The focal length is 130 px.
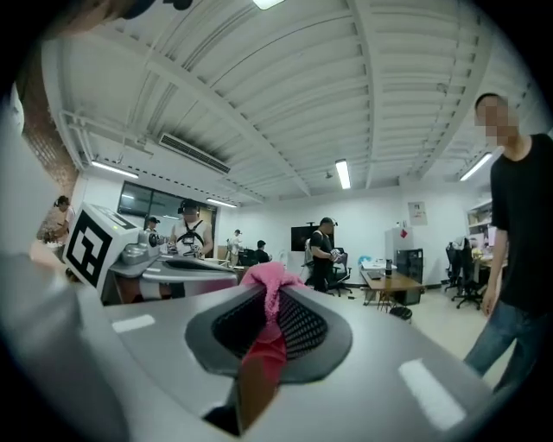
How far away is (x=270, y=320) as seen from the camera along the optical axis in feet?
0.283
